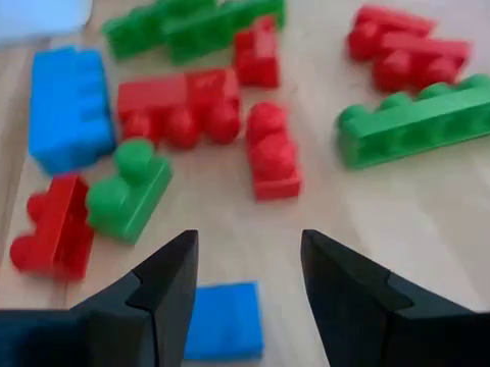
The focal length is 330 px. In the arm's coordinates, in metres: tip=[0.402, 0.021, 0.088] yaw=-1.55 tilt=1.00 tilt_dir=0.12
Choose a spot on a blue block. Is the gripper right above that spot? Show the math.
Blue block: at (71, 130)
Going straight down, the gripper lands at: (258, 299)
Gap right in the image ~ -0.126 m
Gap up in the image ~ 0.125 m
Image right, in the arm's axes = (cos(yaw), sin(yaw)) = (cos(-1.55), sin(-1.55)) = (0.021, -1.000)
Image up, in the arm's axes = (-sin(yaw), cos(yaw)) = (1.000, 0.021)
Move = gap right * image right + gap up * image up = -0.126 * (0.021, -1.000) + 0.125 * (1.000, 0.021) = (0.122, 0.129) m
Goal = tip + move = (0.402, 0.021) + (0.122, 0.129) = (0.524, 0.150) m
Length of the move = sqrt(0.122**2 + 0.129**2) = 0.178 m
Lined up (within 0.02 m)? 0.178 >= 0.02, so no
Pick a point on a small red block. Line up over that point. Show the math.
Small red block: at (270, 144)
Going straight down, the gripper lands at: (258, 299)
Gap right in the image ~ 0.014 m
Gap up in the image ~ 0.092 m
Image right, in the arm's axes = (cos(yaw), sin(yaw)) = (cos(-1.55), sin(-1.55)) = (0.021, -1.000)
Image up, in the arm's axes = (-sin(yaw), cos(yaw)) = (1.000, 0.021)
Move = gap right * image right + gap up * image up = 0.014 * (0.021, -1.000) + 0.092 * (1.000, 0.021) = (0.092, -0.012) m
Goal = tip + move = (0.402, 0.021) + (0.092, -0.012) = (0.494, 0.009) m
Length of the move = sqrt(0.092**2 + (-0.012)**2) = 0.093 m
Lined up to begin with (within 0.02 m)? 0.093 >= 0.02, so no
